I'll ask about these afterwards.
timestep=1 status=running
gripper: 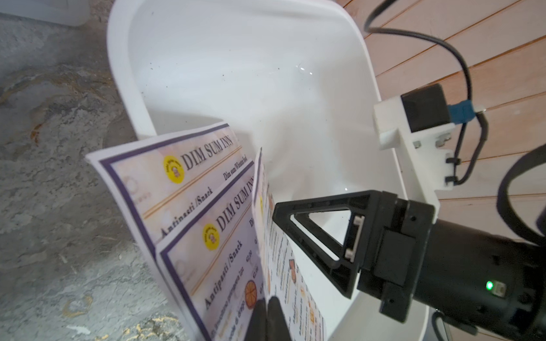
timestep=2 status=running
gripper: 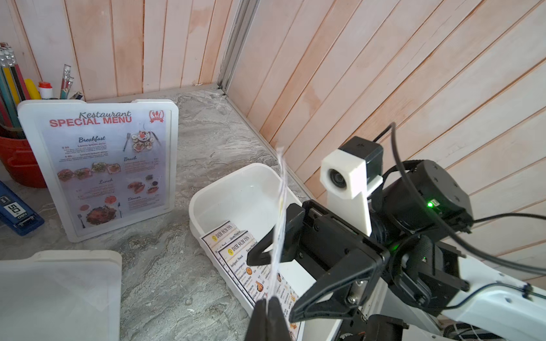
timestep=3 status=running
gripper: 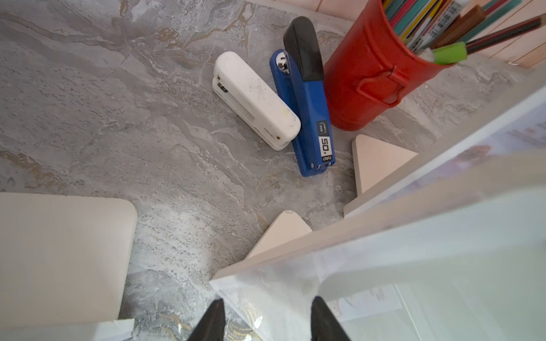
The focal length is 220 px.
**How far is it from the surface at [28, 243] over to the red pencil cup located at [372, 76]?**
Around 12.6 in

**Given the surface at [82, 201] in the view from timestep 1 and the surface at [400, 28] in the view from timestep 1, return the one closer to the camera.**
The surface at [82, 201] in the view from timestep 1

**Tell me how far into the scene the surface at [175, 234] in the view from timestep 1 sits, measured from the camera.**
Around 3.5 in

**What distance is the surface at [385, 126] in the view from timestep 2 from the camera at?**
Around 22.1 in

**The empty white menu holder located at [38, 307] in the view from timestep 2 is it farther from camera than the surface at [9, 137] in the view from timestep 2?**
No

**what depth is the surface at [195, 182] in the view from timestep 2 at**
Around 19.8 in

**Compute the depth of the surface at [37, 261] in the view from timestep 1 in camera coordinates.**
Around 4.7 in

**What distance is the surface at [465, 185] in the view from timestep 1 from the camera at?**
Around 15.3 in

